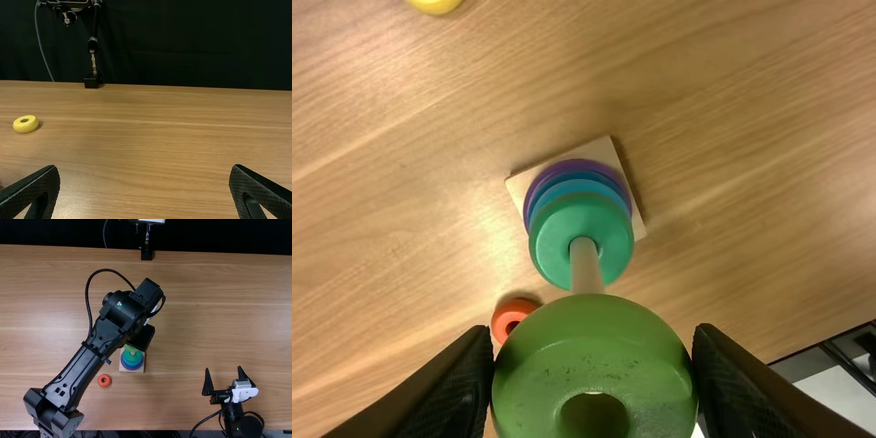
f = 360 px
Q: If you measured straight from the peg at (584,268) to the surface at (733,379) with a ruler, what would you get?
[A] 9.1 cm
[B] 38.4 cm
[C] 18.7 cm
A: [A] 9.1 cm
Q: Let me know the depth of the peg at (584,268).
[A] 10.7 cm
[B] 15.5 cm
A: [B] 15.5 cm
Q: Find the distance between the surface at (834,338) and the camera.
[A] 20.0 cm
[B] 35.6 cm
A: [B] 35.6 cm
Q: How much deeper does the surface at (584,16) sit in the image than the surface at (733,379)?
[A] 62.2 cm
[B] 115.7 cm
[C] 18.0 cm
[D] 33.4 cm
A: [C] 18.0 cm
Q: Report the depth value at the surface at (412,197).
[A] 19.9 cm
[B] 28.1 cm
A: [B] 28.1 cm
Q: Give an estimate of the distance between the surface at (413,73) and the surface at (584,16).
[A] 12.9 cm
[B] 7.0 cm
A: [A] 12.9 cm
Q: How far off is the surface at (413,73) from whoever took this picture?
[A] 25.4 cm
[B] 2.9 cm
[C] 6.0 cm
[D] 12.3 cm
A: [A] 25.4 cm
